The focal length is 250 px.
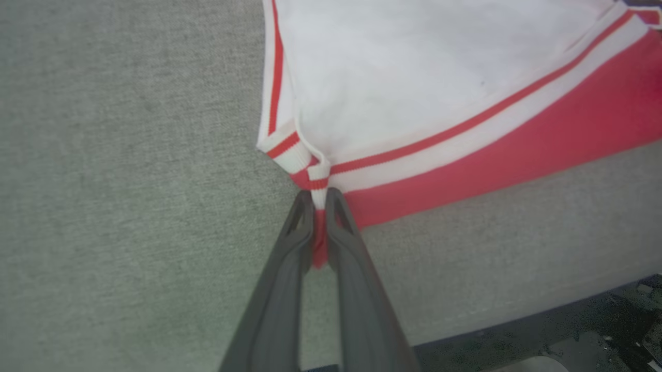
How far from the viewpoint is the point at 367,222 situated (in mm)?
111

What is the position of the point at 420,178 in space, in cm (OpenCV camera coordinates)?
(3.9, 0.0, 10.9)

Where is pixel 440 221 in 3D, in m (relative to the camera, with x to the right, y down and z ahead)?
(0.049, 0.019, 0.111)

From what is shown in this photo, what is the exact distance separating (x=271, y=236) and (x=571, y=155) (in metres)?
0.14

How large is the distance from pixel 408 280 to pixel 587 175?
0.10 metres

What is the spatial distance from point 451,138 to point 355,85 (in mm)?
48

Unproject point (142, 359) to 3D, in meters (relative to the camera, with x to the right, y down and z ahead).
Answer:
(-0.079, 0.077, 0.101)

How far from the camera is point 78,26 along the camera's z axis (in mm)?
107

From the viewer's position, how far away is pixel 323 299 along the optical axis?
109 mm

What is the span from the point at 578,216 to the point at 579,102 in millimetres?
54

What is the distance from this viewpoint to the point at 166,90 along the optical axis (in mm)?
105

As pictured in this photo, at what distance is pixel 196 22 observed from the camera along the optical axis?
0.353 feet

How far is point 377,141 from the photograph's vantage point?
11.0 cm

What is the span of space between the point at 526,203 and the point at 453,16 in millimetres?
91

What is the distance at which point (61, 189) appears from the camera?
0.10m

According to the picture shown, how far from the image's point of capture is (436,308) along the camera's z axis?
113 millimetres

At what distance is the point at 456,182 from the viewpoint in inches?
4.37

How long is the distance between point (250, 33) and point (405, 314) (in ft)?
0.46
